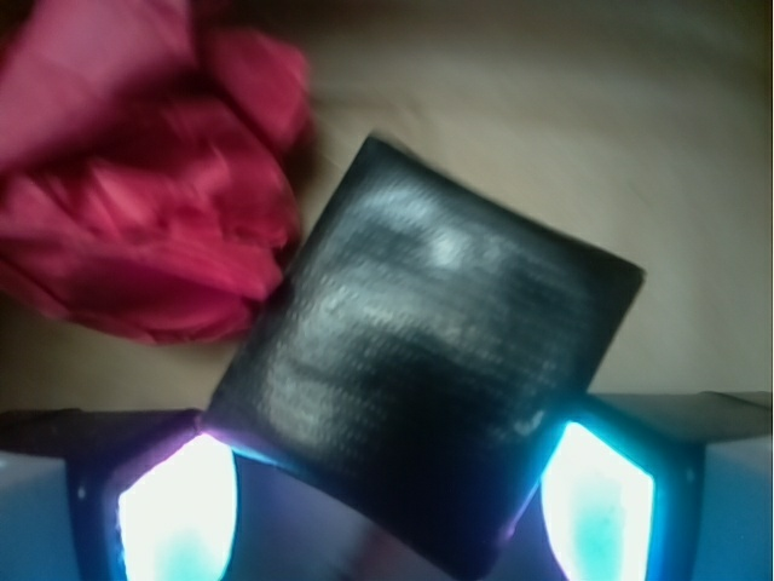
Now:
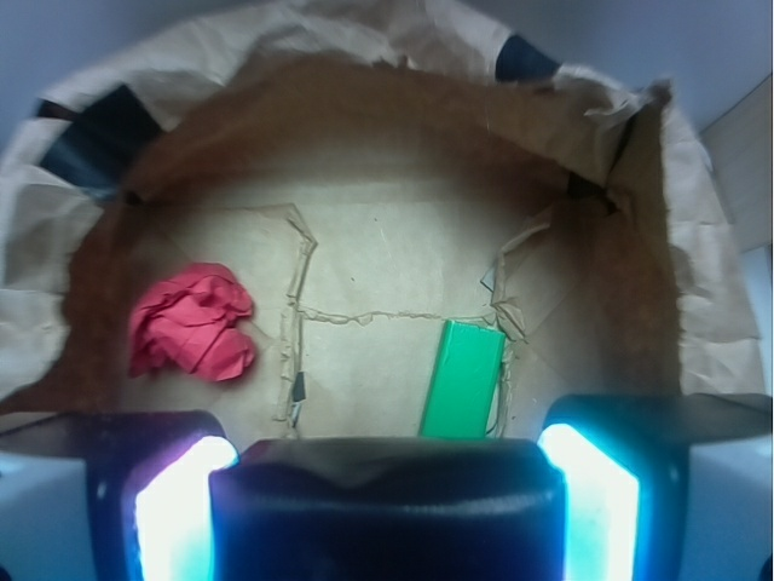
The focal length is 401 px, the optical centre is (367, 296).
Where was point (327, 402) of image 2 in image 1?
out of view
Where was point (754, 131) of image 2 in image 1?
out of view
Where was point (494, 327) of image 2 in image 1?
out of view
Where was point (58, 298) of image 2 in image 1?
out of view
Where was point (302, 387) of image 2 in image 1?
out of view
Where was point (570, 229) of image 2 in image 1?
out of view
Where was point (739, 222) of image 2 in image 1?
out of view
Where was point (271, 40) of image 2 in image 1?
out of view
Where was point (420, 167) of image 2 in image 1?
out of view
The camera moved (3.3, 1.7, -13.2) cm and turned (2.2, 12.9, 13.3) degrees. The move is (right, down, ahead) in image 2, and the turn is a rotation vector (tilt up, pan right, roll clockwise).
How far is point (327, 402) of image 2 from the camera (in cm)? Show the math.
In image 1: out of view, so can't triangulate
Depth ≈ 19.5 cm
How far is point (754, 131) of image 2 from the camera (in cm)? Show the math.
In image 1: out of view, so can't triangulate
Depth ≈ 18.0 cm
